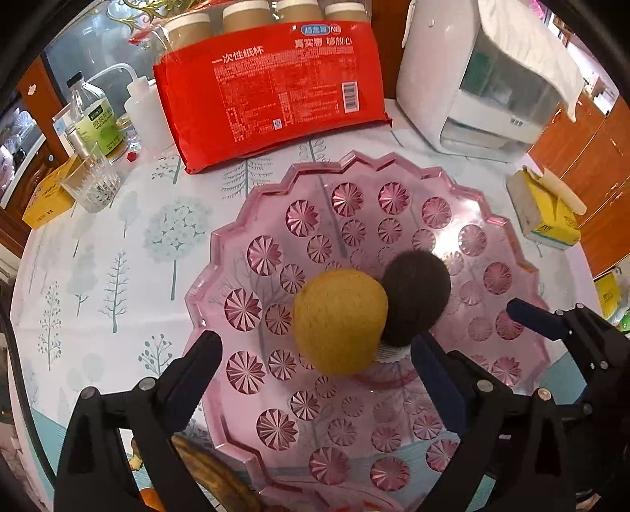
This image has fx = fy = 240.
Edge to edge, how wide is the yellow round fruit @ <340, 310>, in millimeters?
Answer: It's about 54 mm across.
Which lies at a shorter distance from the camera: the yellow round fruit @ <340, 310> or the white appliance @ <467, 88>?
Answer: The yellow round fruit is closer to the camera.
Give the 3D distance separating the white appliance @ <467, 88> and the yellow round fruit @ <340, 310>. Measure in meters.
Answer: Close to 0.297 m.
